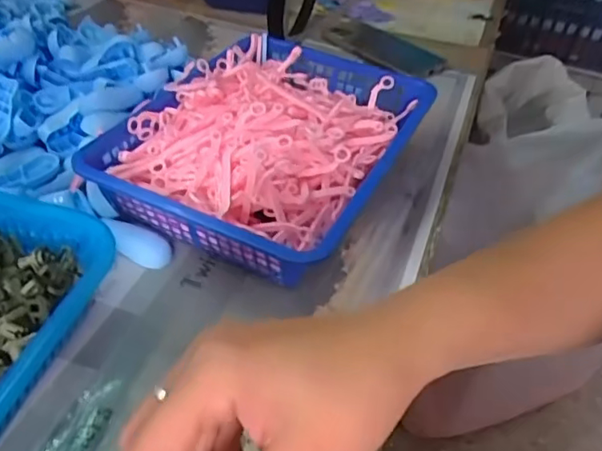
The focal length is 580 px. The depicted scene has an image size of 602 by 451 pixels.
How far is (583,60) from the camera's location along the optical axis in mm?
1419

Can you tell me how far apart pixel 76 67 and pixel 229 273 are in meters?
0.318

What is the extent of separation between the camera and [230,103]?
49.3 centimetres

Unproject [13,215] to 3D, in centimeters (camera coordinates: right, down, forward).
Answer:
(-20.5, -0.7, 40.7)

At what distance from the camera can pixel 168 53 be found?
608 mm

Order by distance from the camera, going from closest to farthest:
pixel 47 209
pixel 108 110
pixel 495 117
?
pixel 47 209 → pixel 108 110 → pixel 495 117

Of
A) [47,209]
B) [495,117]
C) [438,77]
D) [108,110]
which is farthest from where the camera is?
[495,117]

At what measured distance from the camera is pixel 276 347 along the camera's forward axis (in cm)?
21.5

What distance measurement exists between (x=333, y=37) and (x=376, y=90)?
23.7 centimetres

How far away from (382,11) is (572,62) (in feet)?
2.517

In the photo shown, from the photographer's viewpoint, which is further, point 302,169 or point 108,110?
point 108,110

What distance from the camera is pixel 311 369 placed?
8.43 inches

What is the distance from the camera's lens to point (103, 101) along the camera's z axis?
551 millimetres

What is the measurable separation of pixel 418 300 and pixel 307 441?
82 millimetres

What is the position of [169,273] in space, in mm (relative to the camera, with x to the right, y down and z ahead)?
(-102, 37, 446)

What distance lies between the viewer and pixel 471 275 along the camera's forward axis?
0.272 metres

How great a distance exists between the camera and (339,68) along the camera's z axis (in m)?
0.608

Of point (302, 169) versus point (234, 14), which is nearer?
point (302, 169)

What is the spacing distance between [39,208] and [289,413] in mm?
275

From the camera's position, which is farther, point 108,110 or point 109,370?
point 108,110

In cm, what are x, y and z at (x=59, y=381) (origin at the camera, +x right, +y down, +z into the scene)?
(-15.4, 9.9, 36.6)

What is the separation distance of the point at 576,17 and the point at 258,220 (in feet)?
3.983

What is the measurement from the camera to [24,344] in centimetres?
32.9
